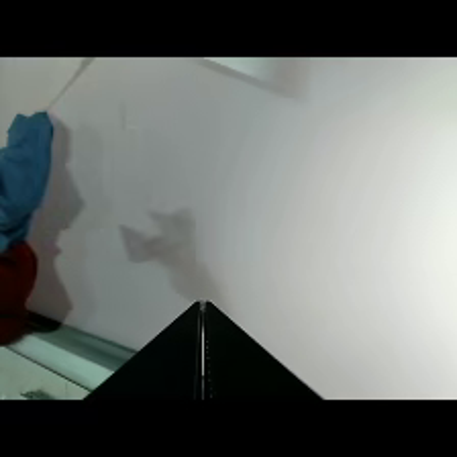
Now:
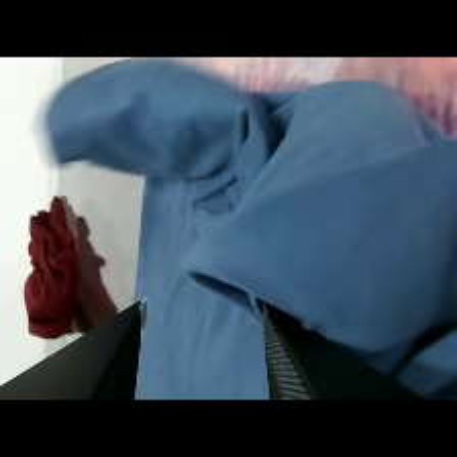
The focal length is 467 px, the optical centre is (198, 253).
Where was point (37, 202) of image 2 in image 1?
out of view
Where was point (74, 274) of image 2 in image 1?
[30, 256]
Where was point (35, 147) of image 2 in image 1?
out of view
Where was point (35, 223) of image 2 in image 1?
out of view
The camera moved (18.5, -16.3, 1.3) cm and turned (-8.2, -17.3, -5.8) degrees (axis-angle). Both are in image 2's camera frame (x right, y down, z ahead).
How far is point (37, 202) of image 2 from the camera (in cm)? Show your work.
Same point in image 1: out of view, so can't triangulate
Depth: about 107.3 cm
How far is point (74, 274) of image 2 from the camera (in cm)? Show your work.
Same point in image 1: (30, 256)
Lens distortion: small
Without the rotation = (30, 256) rotated by (8.2, 17.3, 5.8) degrees = (181, 181)
Disparity in x = 181 - 74 = 107 px
Pixels from centre = 181 - 198 = -17 px
Depth = (focal length * move right - pixels from centre * move ahead) / disparity = (467 * 18.5 - (-17) * 1.3) / 107 = (8639.5 - (-22.1)) / 107 = 8661.6 / 107 = 80.9 cm
